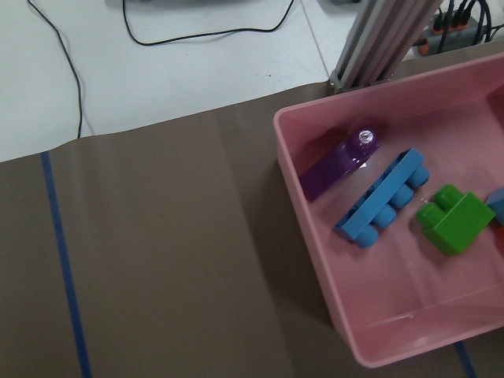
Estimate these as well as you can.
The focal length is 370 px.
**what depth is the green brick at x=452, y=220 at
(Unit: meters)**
0.39 meters.

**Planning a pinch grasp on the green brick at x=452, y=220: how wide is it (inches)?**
3 inches.

